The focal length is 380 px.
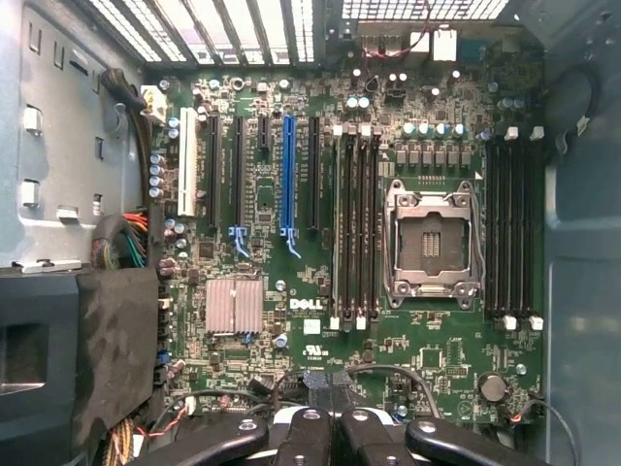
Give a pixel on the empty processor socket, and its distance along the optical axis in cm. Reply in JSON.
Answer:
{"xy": [431, 243], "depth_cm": 30.9}

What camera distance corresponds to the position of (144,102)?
0.28 meters

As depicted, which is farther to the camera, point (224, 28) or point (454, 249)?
point (454, 249)

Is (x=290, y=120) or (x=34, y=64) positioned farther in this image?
(x=290, y=120)

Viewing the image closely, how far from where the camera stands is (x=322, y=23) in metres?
0.25

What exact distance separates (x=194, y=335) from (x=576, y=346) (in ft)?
0.95

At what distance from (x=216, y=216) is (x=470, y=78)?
0.778 ft

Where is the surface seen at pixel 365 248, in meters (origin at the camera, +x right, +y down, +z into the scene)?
(0.045, 0.009, 0.310)

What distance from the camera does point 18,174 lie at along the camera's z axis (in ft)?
0.62

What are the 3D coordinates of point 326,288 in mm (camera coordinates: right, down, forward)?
(14, 42, 311)

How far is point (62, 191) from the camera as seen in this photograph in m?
0.22

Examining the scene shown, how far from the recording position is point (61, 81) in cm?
21.9

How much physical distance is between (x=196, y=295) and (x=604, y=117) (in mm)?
321

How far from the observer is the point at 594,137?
10.15 inches

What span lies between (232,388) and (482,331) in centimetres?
21.0

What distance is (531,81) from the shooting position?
1.025 feet

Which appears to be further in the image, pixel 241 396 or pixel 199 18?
pixel 241 396

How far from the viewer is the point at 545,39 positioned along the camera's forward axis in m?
0.26
